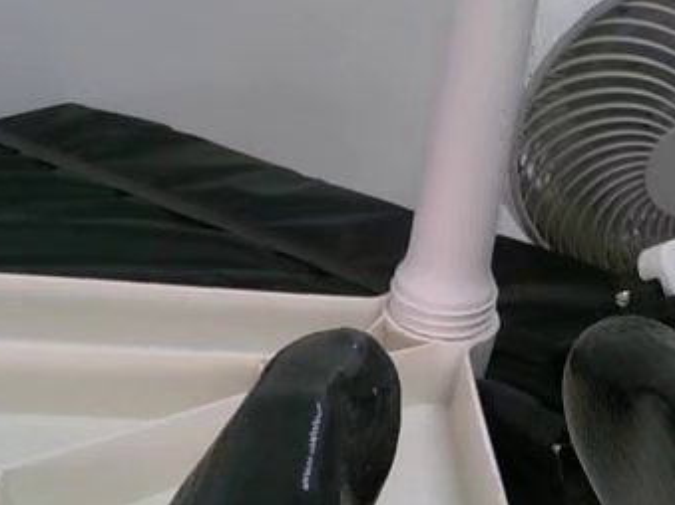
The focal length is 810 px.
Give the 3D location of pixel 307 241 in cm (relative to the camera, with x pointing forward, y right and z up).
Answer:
(53.2, -1.8, 0.7)

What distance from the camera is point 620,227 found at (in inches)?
21.38

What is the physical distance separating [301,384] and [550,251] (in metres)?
0.51

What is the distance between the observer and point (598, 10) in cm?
48.3

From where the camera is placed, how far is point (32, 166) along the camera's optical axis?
22.59 inches

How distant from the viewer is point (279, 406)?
0.07m

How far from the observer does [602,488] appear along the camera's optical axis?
0.09m

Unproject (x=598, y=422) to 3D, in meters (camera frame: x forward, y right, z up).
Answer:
(0.087, 0.029, -0.019)

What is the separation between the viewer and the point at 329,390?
78 millimetres

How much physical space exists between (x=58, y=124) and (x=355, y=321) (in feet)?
1.06

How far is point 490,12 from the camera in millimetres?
333

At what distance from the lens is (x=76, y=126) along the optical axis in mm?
613

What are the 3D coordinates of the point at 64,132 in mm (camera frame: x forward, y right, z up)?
(608, -194, 86)

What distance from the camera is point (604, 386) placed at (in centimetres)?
8.5
